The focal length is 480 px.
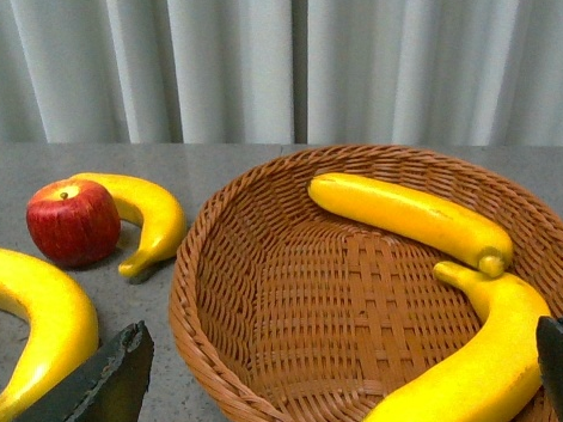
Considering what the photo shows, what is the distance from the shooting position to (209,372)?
8.14 inches

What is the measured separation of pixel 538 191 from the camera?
1.710ft

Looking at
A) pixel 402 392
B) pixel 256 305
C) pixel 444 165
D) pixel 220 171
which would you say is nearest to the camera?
pixel 402 392

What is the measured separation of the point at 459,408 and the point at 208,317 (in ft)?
0.48

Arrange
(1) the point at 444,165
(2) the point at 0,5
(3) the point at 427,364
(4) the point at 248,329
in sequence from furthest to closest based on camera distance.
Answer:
1. (2) the point at 0,5
2. (1) the point at 444,165
3. (4) the point at 248,329
4. (3) the point at 427,364

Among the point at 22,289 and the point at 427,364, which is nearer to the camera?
the point at 427,364

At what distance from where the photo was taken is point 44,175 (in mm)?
581

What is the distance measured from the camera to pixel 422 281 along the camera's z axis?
1.173 ft

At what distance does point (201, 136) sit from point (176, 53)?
11.5 cm

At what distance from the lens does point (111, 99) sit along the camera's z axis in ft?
2.25

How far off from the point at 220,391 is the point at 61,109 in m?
0.58

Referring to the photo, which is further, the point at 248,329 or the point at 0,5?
the point at 0,5

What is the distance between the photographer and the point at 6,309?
13.71 inches

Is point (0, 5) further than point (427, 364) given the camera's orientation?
Yes

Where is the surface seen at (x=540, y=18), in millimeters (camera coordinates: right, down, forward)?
(328, -243, 599)

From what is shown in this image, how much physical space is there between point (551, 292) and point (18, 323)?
1.213 feet

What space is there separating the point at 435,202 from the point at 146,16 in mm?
446

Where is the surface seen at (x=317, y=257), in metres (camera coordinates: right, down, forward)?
(0.029, 0.038, 0.389)

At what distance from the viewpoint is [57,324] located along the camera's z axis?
0.29 m

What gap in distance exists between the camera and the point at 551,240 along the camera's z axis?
0.32 m

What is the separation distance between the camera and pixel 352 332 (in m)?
0.31

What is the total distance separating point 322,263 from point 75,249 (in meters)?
0.20

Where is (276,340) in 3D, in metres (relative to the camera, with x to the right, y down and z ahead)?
(-0.003, 0.084, 0.305)
